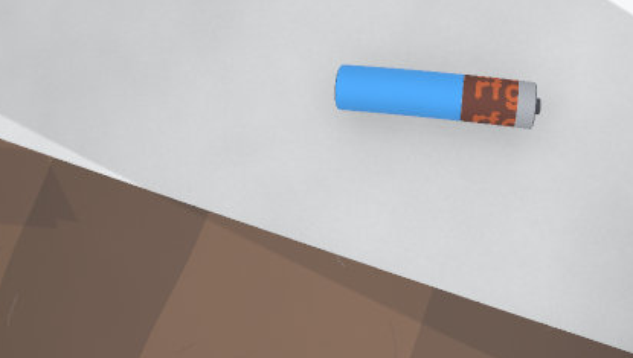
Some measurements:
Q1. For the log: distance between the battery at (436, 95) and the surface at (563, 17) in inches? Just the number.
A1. 1.5

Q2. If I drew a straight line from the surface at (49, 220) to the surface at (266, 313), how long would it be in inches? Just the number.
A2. 2.7

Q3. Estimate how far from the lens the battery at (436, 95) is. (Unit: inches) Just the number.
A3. 5.1

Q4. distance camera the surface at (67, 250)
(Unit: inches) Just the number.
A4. 6.2

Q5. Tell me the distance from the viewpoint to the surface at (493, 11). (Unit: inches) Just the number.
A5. 5.5

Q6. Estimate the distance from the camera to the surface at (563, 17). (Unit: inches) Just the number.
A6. 5.3

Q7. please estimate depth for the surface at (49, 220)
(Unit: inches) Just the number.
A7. 6.3

